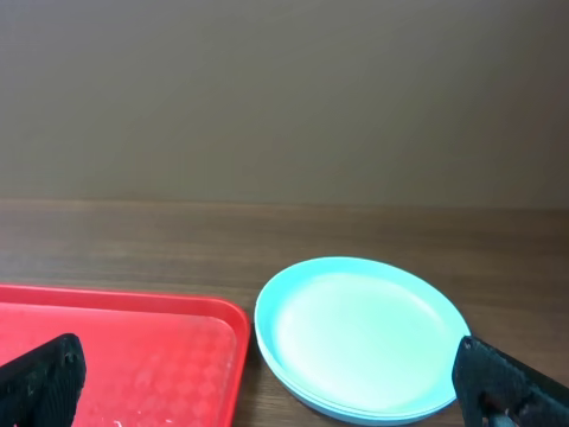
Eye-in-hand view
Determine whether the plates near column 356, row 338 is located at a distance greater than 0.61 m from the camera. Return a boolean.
False
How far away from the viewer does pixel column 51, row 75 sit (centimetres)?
57.3 cm.
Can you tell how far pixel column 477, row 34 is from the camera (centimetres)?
52.2 cm.
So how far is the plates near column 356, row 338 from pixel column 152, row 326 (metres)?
0.194 m.
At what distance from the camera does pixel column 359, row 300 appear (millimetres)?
392 mm.
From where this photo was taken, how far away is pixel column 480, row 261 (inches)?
18.8 in.
